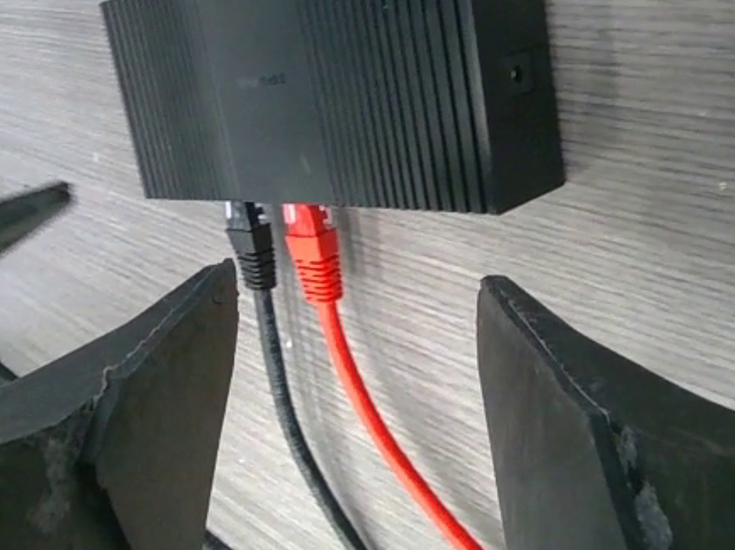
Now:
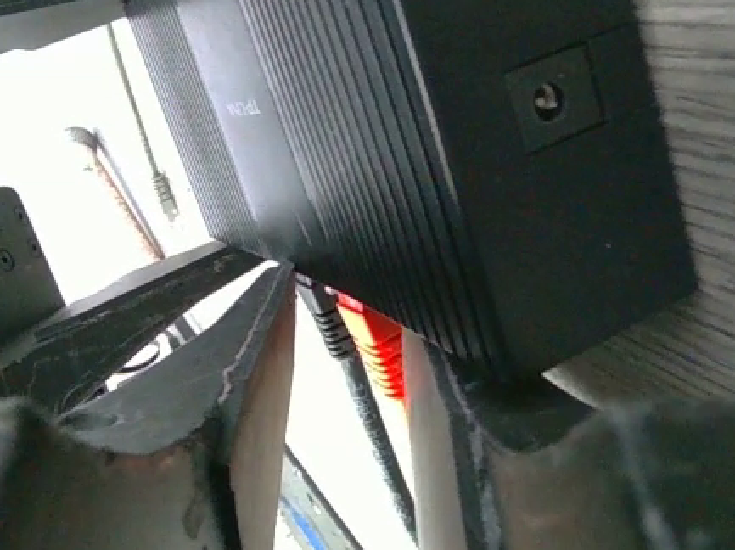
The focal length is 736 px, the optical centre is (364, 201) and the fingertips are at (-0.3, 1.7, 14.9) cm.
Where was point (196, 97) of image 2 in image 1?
[184, 79]
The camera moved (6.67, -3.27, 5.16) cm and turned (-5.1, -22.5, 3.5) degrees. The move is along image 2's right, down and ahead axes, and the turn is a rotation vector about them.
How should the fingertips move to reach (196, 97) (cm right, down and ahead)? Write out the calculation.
Match in image 1: (184, 79)
Lens distortion: small
With the camera's turn undone = (184, 79) rotated by (5.1, 22.5, -3.5) degrees = (468, 15)
Disparity in x = 468 − 196 = 272 px
Pixels from centre = 468 − 364 = 104 px
Depth = (focal length × move right − pixels from centre × move ahead) ÷ disparity = (736 × 6.67 − 104 × 5.16) ÷ 272 = (4909.12 − 536.64) ÷ 272 = 4372.48 ÷ 272 = 16.1 cm
Right of the camera = (x − centre x) × depth ÷ focal length = (196 − 364) × 16.1 ÷ 736 = -3.7 cm
Down from the camera = (y − centre y) × depth ÷ focal length = (97 − 201) × 16.1 ÷ 736 = -2.3 cm
Offset = (right, down, depth) − fingertips = (-3.7, -2.3, 16.1) − (-0.3, 1.7, 14.9) = (-3.4, -4.0, 1.2) cm
If I closed now, would that point be between the fingertips? no
